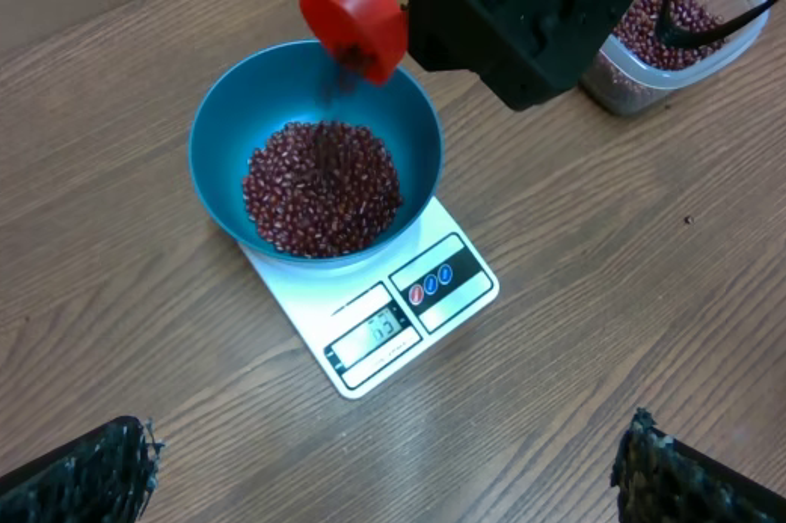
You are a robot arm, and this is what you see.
Operator: Find which of the blue bowl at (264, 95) and the white scale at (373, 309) is closer to the robot's fingertips.
Robot: the white scale
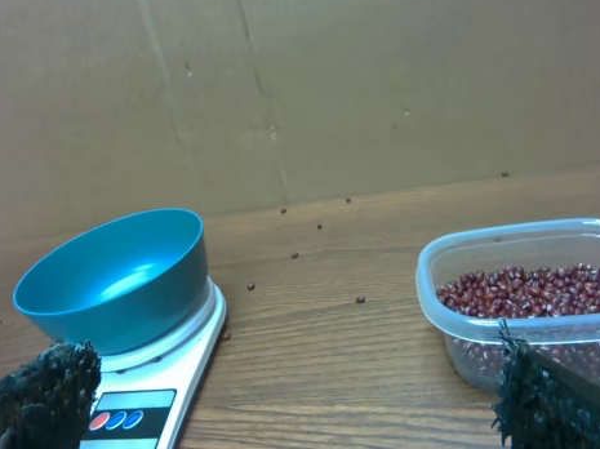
Operator: Find which of the white scale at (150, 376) and the blue bowl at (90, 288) is closer to the robot's fingertips.
Robot: the white scale
